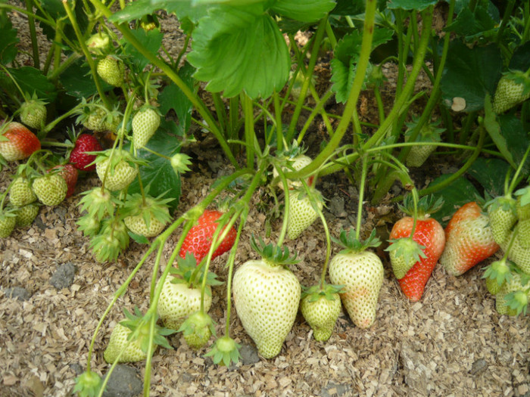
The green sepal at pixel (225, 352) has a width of 1.8 centimeters.
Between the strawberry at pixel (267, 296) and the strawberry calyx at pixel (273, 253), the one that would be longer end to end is the strawberry.
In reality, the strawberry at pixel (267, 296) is 3.4 centimeters wide.
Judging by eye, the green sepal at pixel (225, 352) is 37.6 centimeters from the camera.
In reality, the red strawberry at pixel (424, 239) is 3.2 centimeters wide.
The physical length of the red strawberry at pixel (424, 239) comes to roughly 6.2 centimeters.
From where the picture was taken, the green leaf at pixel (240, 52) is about 34.9 centimeters away.
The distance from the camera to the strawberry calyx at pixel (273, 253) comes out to 39.3 centimeters.
